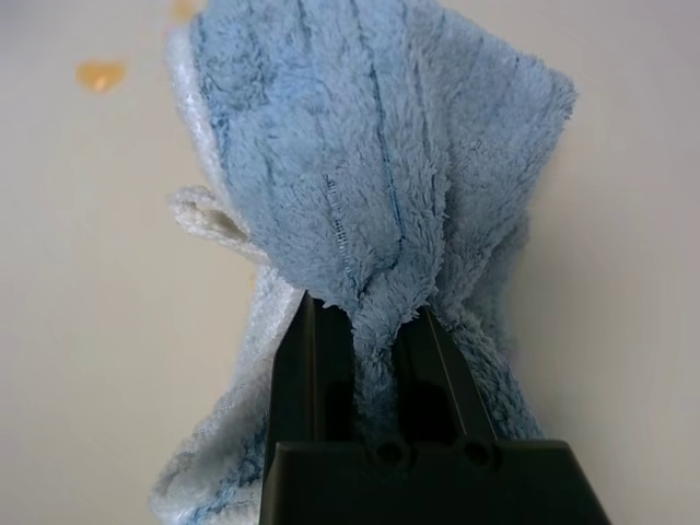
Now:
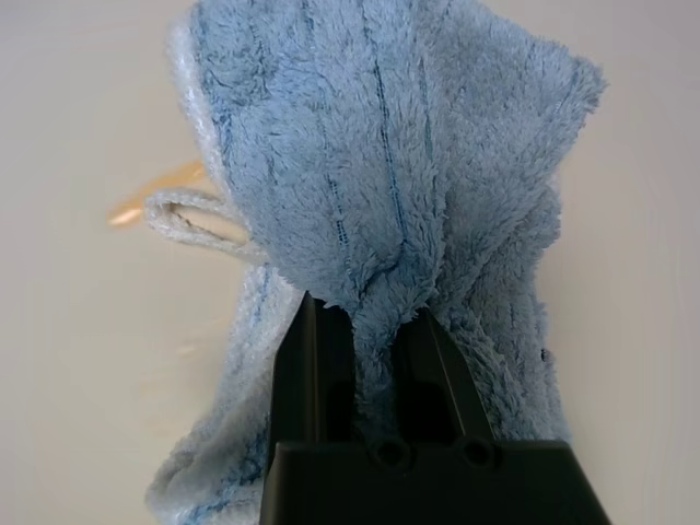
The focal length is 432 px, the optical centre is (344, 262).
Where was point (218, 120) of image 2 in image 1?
moved
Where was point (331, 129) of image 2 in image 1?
moved
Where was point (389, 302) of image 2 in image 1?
moved
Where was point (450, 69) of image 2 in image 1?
moved
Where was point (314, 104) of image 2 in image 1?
moved
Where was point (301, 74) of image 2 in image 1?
moved
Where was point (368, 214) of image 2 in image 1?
moved
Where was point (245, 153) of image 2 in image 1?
moved
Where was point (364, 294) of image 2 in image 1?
moved
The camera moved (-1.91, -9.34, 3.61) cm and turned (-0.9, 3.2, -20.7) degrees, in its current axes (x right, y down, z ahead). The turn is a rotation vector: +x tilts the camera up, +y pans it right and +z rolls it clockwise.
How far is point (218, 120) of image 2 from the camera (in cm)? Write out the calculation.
Same point in image 1: it moved, so can't triangulate
Depth: about 11.8 cm
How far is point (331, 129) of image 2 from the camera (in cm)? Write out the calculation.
Same point in image 1: it moved, so can't triangulate
Depth: about 10.9 cm
